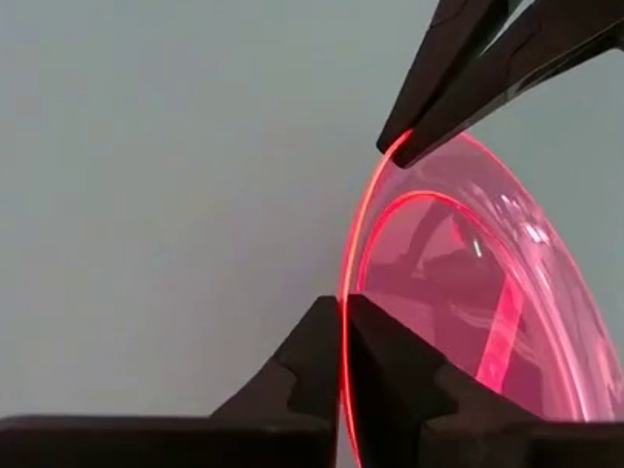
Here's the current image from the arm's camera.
1. between the point at x=499, y=3 and the point at x=375, y=57 which is further from camera
the point at x=375, y=57
2. between the point at x=577, y=36 and the point at x=33, y=385 which is further from camera
the point at x=33, y=385
3. between the point at x=301, y=191 and the point at x=53, y=302 which is further from camera
the point at x=301, y=191
4. The point at x=20, y=71 is how far from the camera?
9.4 in
